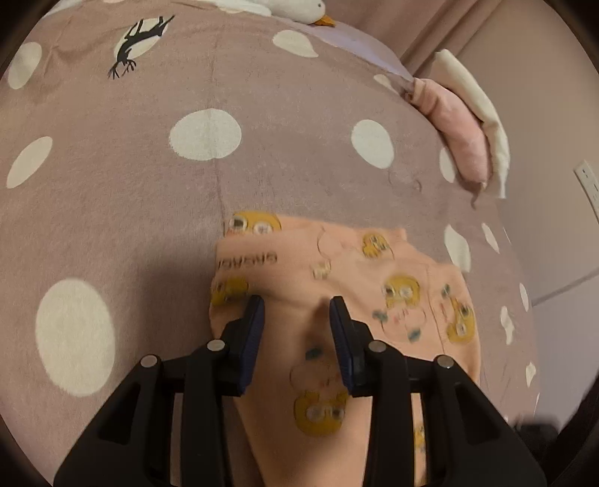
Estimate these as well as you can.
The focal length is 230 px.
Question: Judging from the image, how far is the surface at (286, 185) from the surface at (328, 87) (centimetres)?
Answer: 15.8 cm

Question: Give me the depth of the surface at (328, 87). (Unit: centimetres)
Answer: 23.3 cm

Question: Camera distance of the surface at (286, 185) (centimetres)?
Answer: 18.6 cm

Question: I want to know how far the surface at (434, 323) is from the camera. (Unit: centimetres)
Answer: 14.2 cm

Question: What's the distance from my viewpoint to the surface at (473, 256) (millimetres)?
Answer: 271 mm

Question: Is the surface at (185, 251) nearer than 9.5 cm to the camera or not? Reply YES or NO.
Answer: NO

